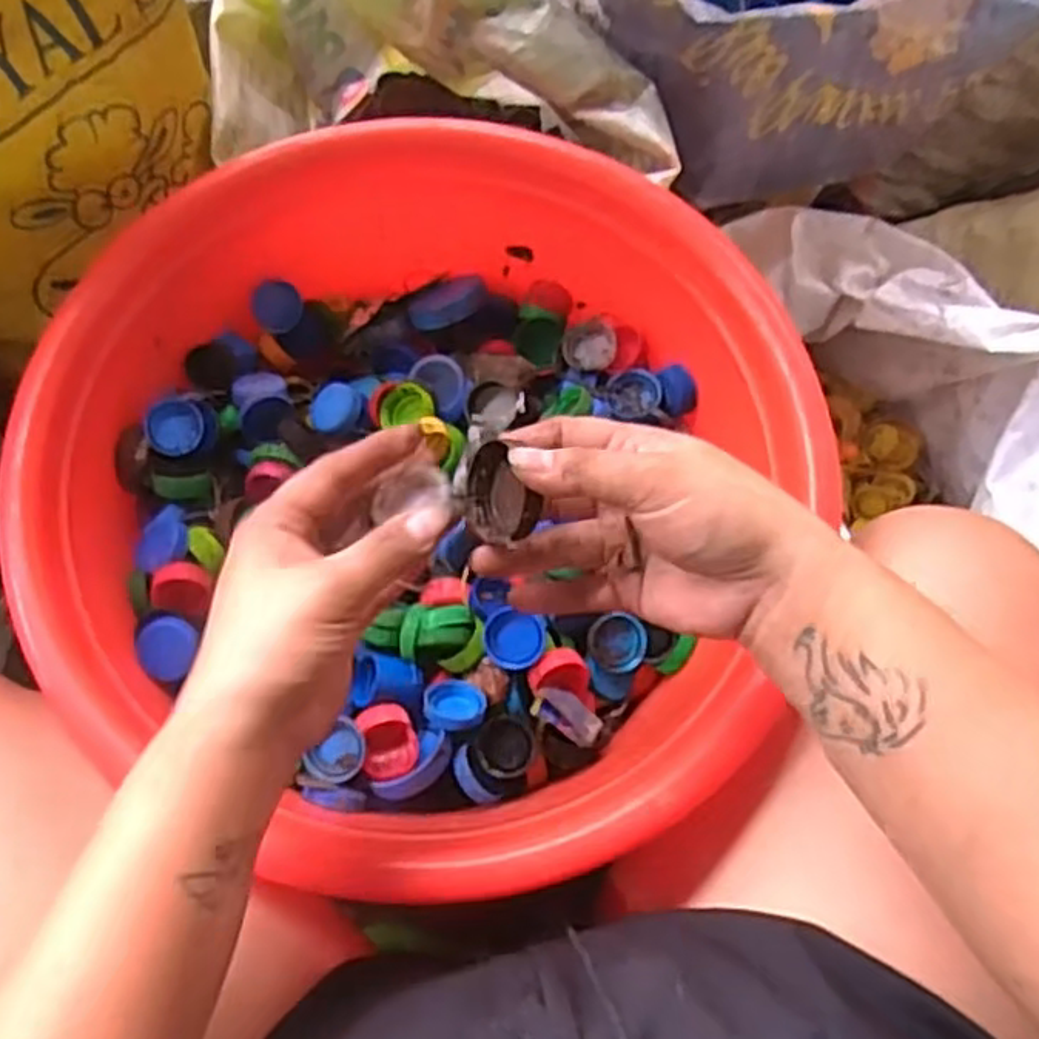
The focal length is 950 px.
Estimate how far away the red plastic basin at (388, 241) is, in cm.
50.0
